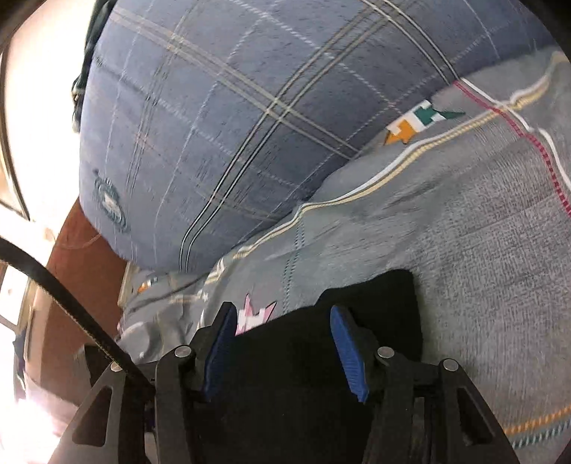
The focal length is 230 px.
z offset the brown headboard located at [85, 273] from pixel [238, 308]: 26 cm
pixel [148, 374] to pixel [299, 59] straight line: 25 cm
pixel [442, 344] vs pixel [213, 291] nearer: pixel [442, 344]
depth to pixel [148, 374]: 6 cm
